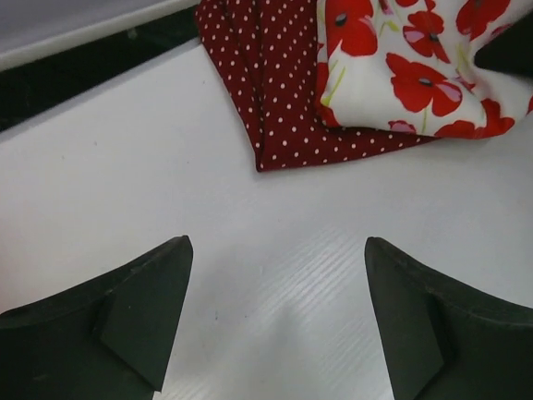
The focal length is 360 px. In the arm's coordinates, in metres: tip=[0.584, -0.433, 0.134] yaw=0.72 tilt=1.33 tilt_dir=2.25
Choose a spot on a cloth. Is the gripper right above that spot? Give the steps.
Cloth: pixel (257, 26)
Spot straight below the gripper: (258, 293)
Gap right in the picture ≈ -0.011 m
Gap up in the picture ≈ 0.213 m
Picture right, in the arm's axes = (cos(yaw), sin(yaw)) = (cos(0.72), sin(0.72)) = (0.752, 0.659)
Picture up, in the arm's axes = (-sin(yaw), cos(yaw)) = (-0.659, 0.752)
Move = gap right * picture right + gap up * picture up = -0.011 * (0.752, 0.659) + 0.213 * (-0.659, 0.752) = (-0.149, 0.153) m
Target = tip + move = (0.584, -0.433) + (-0.149, 0.153) = (0.435, -0.280) m
Distance to move = sqrt((-0.149)^2 + 0.153^2) = 0.214 m
Lined up (within 0.02 m)? 0.214 >= 0.02, so no
